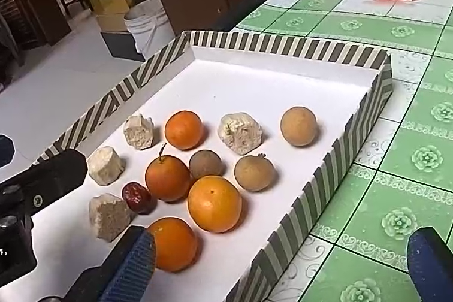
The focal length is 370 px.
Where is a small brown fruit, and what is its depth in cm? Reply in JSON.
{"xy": [254, 171], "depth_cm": 22.6}
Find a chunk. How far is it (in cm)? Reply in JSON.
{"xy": [111, 217], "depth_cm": 22.9}
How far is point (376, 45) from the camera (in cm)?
33.8
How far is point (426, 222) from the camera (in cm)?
19.5
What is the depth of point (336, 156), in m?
0.21
